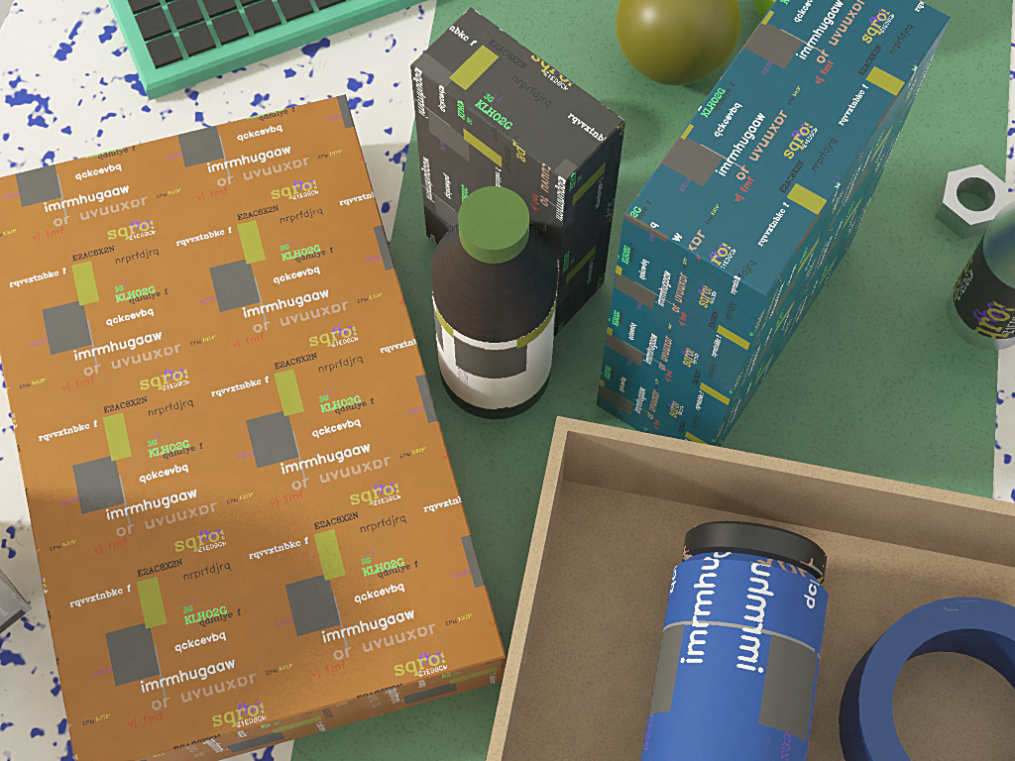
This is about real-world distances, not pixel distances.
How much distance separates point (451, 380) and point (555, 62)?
0.211m

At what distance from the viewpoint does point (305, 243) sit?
817 millimetres

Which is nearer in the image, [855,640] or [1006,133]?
[855,640]

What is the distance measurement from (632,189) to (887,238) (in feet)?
0.451

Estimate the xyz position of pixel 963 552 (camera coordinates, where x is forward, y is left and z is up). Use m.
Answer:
(0.803, -0.221, -0.083)

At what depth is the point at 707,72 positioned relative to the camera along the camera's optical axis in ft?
2.884

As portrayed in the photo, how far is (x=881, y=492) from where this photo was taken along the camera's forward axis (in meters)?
0.750

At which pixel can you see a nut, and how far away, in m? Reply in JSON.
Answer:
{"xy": [977, 186], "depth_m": 0.880}

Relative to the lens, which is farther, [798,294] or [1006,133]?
[1006,133]

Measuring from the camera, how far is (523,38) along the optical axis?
3.029 ft

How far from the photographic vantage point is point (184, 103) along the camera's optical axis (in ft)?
2.979

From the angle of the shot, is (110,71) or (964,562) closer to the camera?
(964,562)

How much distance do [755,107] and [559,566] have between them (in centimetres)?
25.8

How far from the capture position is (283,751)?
0.778 m

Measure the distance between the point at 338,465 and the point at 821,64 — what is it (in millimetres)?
285

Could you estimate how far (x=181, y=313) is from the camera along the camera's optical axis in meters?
0.803

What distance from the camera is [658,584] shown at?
80.5 cm

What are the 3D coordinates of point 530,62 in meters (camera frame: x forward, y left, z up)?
(0.723, -0.010, 0.139)
